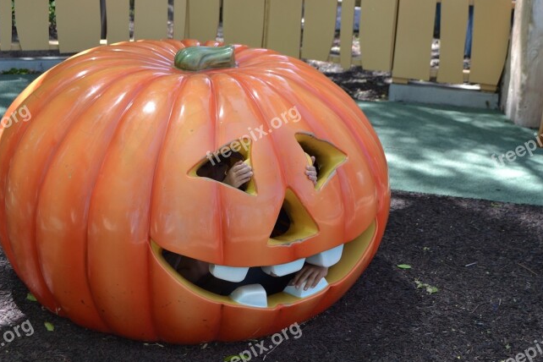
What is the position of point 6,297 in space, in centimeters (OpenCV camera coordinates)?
(-126, 55, 359)

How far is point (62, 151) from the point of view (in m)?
3.00

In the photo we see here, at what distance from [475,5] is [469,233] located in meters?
3.17

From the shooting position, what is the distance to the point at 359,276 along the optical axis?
3.59 m

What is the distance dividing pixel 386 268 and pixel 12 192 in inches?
77.1

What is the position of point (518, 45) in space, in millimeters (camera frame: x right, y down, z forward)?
(2163, -1191, 6542)

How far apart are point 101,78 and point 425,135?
3712 mm

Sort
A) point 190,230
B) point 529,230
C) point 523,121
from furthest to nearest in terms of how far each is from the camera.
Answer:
point 523,121 → point 529,230 → point 190,230

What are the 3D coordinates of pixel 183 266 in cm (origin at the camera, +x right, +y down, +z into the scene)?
(-38, 36, 323)

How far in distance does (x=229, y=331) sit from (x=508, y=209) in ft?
8.08

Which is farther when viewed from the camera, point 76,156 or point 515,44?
point 515,44

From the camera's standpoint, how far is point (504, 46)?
693cm

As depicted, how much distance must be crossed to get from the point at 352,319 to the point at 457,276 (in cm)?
76

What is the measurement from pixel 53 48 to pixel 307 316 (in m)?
5.27

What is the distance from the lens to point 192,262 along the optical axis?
3.18m

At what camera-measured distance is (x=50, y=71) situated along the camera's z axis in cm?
352

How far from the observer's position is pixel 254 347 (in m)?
3.26

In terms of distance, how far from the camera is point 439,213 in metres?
4.74

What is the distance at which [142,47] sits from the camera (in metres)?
3.67

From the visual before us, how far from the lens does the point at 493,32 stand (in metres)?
6.92

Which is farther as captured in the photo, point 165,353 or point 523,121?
point 523,121

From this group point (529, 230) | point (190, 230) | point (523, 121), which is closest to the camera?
point (190, 230)
